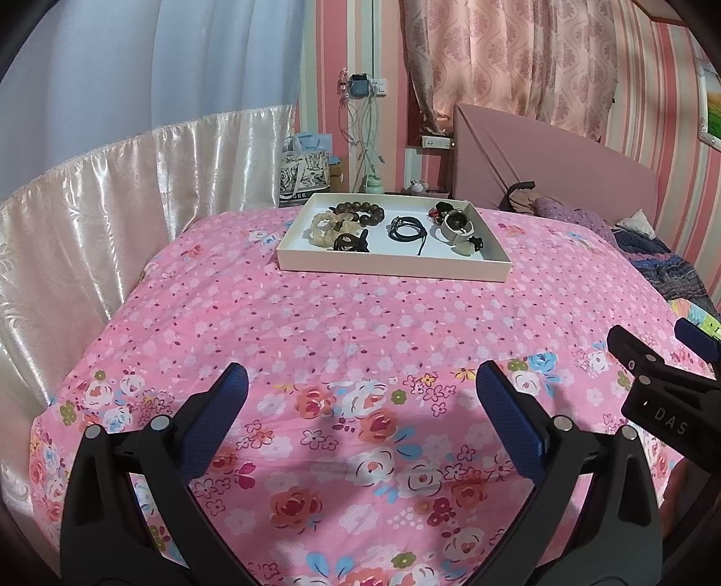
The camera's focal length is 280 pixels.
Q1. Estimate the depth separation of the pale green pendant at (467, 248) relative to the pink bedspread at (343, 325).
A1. ~0.118 meters

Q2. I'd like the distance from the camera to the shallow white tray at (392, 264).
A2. ~0.369 meters

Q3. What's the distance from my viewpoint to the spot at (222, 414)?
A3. ~0.078 meters

